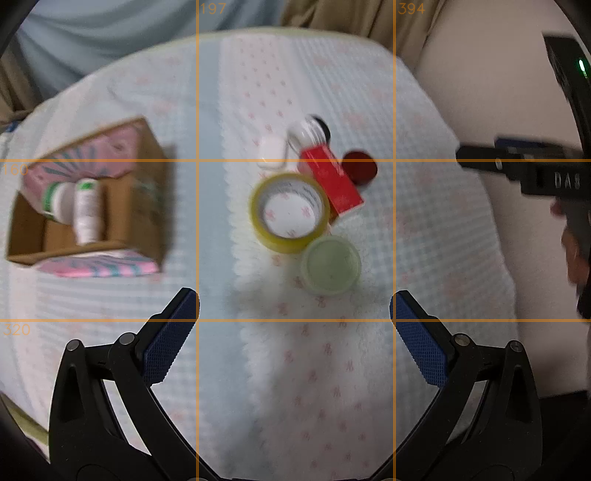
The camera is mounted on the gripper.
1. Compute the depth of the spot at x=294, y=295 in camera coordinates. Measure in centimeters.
From the lens, the spot at x=294, y=295 is about 26.9 cm away.
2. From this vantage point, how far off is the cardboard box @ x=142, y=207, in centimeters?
Measured from the camera, the cardboard box @ x=142, y=207 is 21.8 cm away.
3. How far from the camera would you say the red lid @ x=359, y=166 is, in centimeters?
The red lid @ x=359, y=166 lies at roughly 29.9 cm from the camera.
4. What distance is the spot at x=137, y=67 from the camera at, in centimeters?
From the lens, the spot at x=137, y=67 is about 37.9 cm away.
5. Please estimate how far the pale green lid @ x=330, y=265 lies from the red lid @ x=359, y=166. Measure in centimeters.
The vector from the pale green lid @ x=330, y=265 to the red lid @ x=359, y=166 has a length of 14.3 cm.
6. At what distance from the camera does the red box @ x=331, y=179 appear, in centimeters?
From where the picture was taken, the red box @ x=331, y=179 is about 28.5 cm away.
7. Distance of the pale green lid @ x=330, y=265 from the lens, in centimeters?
The camera is separated from the pale green lid @ x=330, y=265 by 25.3 cm.
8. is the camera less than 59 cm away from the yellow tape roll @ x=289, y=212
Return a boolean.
True
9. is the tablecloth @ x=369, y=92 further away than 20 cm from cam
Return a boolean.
True
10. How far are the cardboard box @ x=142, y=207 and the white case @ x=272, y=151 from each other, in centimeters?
The Euclidean distance from the cardboard box @ x=142, y=207 to the white case @ x=272, y=151 measures 19.5 cm.
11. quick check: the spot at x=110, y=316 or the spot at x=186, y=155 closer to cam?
Comparing how far the spot at x=110, y=316 and the spot at x=186, y=155 are from the camera, the nearer is the spot at x=110, y=316.
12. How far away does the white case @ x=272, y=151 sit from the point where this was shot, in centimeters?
The white case @ x=272, y=151 is at a depth of 32.0 cm.
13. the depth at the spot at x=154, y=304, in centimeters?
In this image, the depth of the spot at x=154, y=304 is roughly 24.1 cm.
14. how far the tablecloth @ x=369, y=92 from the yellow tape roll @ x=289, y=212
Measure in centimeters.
The actual distance between the tablecloth @ x=369, y=92 and the yellow tape roll @ x=289, y=212 is close to 33.4 cm.
